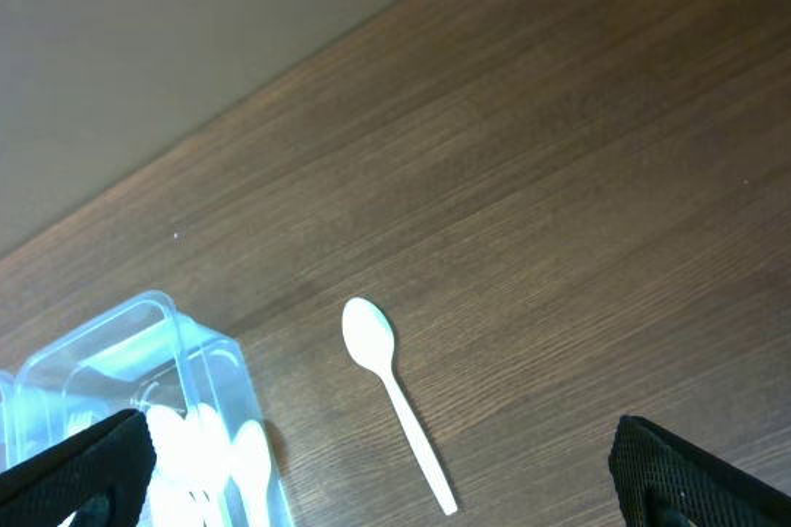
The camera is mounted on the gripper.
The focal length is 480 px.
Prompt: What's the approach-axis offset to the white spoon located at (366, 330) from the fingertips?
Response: 0.244 m.

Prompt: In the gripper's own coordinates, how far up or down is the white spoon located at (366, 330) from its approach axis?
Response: Down: 0.131 m.

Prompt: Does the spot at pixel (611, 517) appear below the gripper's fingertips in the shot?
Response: Yes.

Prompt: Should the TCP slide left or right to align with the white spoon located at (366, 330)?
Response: Left.

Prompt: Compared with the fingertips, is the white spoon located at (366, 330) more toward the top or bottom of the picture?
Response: Top.

